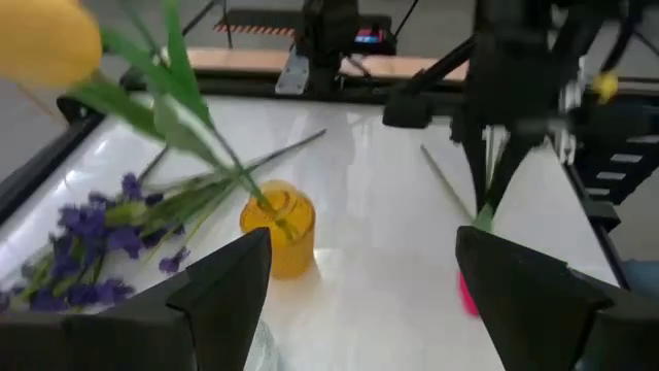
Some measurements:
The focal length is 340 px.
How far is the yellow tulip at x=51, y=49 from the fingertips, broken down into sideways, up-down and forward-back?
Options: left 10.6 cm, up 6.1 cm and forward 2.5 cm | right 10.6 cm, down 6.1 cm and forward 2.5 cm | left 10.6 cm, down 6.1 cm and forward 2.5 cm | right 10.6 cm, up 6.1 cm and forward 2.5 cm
left 10.6 cm, up 6.1 cm and forward 2.5 cm
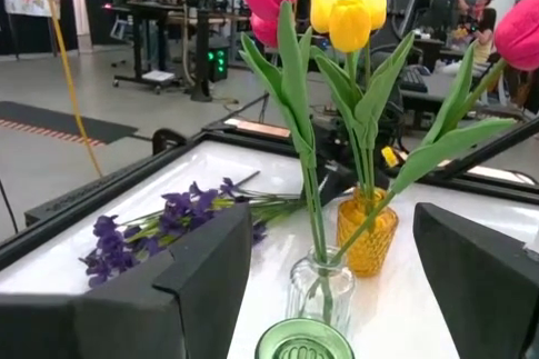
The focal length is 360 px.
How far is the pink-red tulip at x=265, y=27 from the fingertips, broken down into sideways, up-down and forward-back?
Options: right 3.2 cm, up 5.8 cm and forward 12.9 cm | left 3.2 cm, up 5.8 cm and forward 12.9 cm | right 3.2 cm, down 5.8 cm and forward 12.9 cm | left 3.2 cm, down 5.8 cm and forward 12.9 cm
left 3.2 cm, up 5.8 cm and forward 12.9 cm
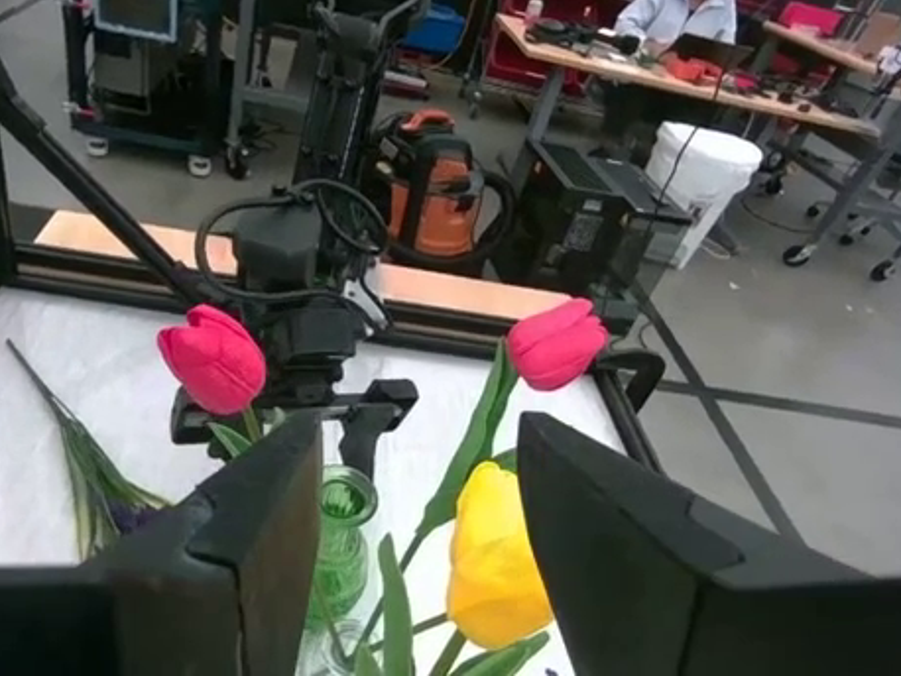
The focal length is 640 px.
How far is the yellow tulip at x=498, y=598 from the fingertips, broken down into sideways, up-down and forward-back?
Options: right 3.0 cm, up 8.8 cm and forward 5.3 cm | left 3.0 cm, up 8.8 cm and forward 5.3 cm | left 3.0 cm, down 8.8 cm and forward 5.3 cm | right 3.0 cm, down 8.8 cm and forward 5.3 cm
right 3.0 cm, down 8.8 cm and forward 5.3 cm
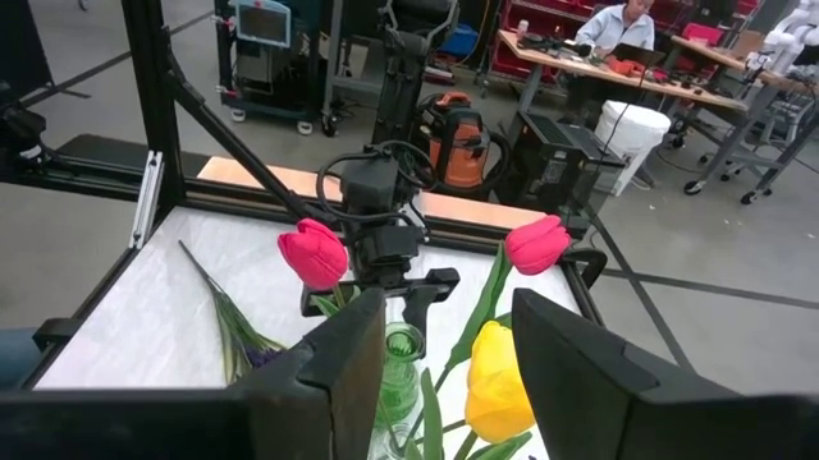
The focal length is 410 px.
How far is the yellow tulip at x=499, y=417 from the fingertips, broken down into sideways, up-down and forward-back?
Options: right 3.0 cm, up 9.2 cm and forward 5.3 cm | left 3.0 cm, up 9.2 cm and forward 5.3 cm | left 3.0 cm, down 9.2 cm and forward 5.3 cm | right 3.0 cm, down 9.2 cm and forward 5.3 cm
right 3.0 cm, down 9.2 cm and forward 5.3 cm
